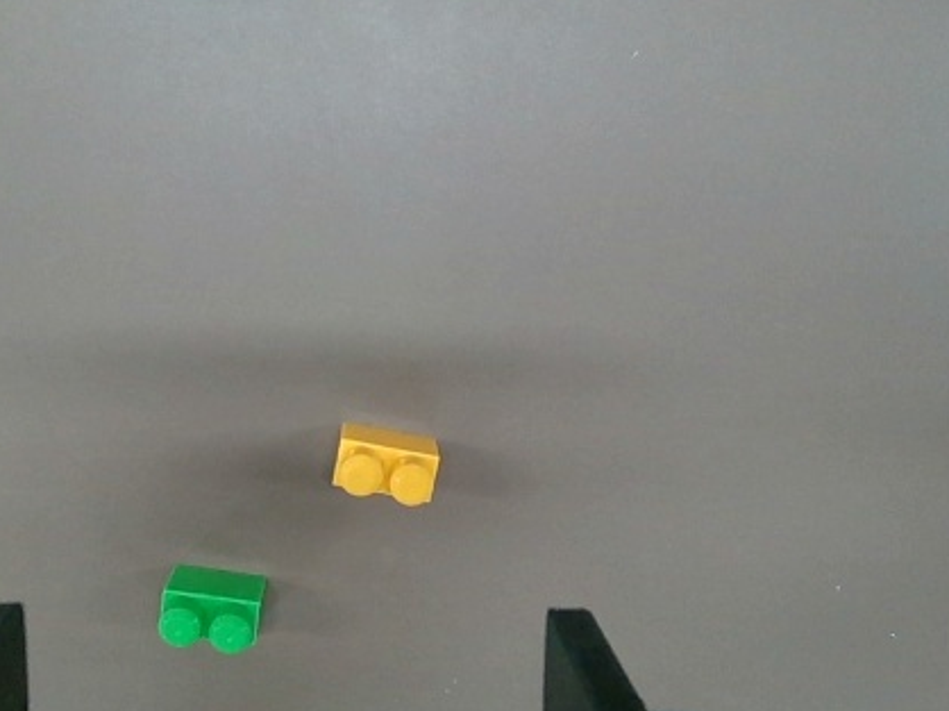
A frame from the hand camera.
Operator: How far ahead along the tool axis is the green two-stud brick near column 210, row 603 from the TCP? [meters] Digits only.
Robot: 0.378
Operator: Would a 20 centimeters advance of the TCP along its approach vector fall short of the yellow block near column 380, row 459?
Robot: Yes
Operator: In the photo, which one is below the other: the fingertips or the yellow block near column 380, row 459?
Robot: The fingertips
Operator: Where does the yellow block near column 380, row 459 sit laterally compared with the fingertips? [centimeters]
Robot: right by 3.1
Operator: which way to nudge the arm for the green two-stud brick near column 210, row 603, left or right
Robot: left
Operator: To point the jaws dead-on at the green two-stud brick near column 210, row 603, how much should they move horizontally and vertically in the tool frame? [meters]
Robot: left by 0.076 / down by 0.167
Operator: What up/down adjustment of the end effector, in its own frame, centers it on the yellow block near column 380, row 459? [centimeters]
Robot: down by 7.2
